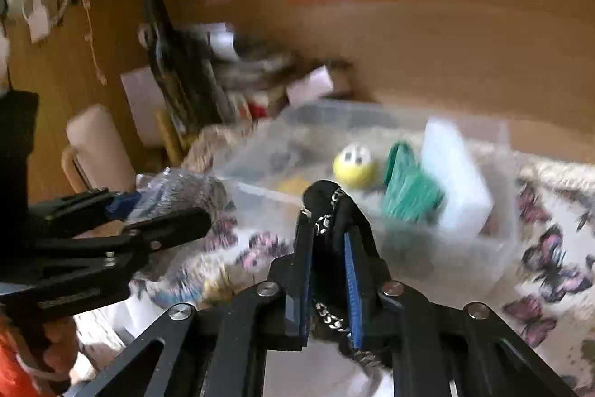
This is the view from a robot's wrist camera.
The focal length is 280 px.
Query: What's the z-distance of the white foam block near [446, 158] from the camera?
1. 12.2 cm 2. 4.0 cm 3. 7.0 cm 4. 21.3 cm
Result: 4. 21.3 cm
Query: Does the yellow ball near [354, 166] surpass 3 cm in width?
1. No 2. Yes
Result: 2. Yes
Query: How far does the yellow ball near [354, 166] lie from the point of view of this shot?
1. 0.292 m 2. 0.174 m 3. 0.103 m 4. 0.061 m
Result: 1. 0.292 m
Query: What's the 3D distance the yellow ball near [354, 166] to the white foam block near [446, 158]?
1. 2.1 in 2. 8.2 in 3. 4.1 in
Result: 3. 4.1 in
